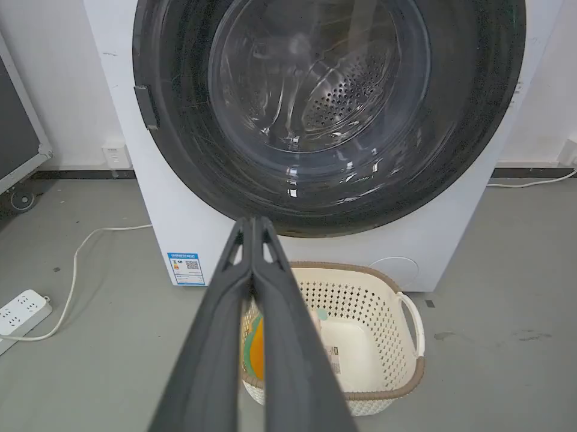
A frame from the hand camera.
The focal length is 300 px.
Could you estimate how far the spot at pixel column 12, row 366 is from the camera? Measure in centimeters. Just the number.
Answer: 55.3
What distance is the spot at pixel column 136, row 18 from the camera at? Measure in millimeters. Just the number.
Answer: 331
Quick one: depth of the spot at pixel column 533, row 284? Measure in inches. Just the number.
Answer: 29.4
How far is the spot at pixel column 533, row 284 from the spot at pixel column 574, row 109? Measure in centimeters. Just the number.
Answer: 64.5
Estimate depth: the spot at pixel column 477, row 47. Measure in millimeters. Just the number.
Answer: 353
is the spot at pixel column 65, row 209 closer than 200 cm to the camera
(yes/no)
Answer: yes
